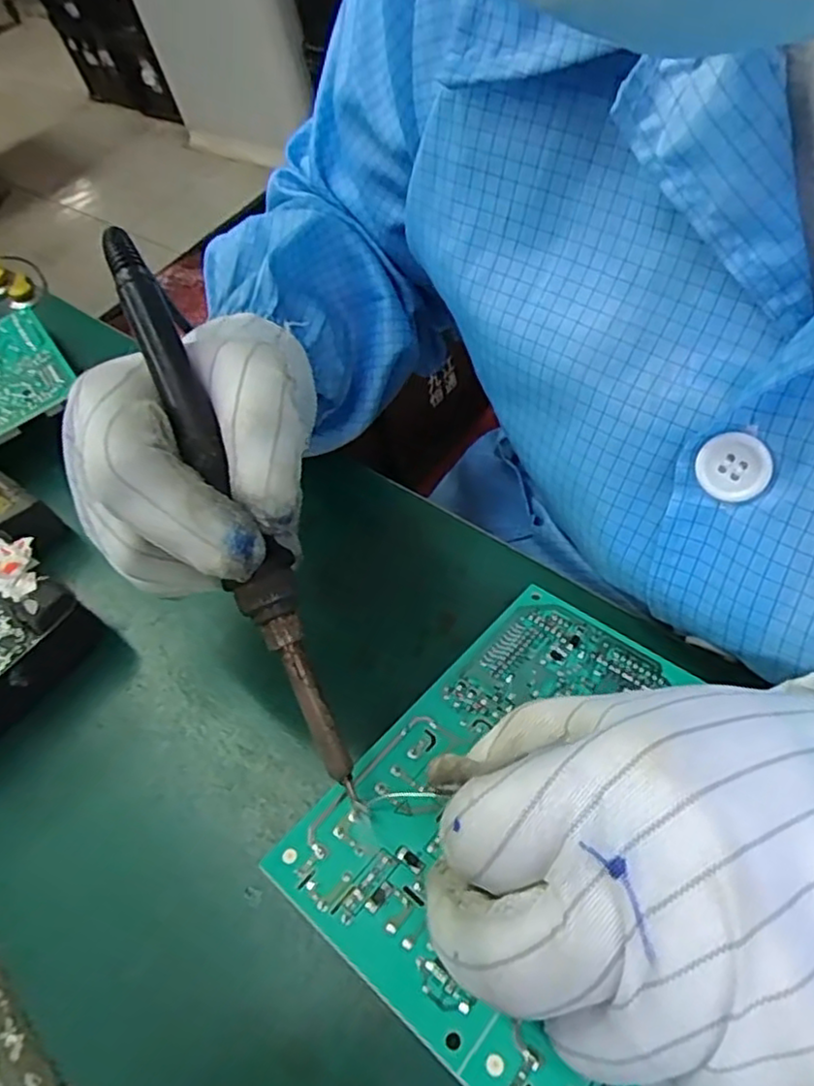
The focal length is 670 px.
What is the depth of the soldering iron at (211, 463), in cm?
20.9
